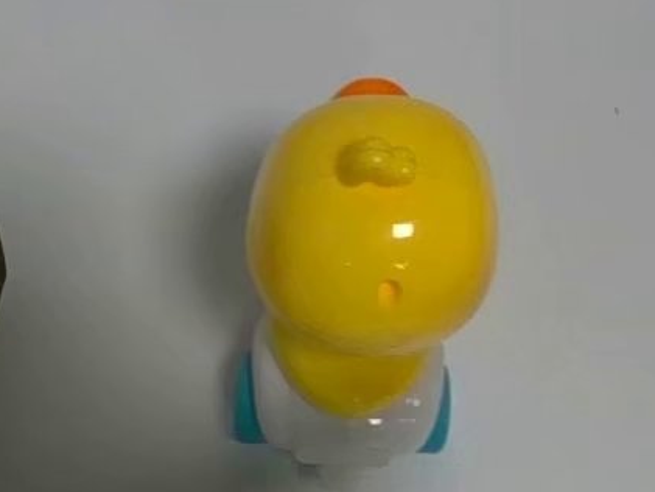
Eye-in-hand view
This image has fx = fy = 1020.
Input: Can you see the duck? Answer yes or no.
Output: yes
Input: how far apart the surface at x=305, y=368 and the surface at x=375, y=321
(Unit: m) Leave out the unit.
Output: 0.034
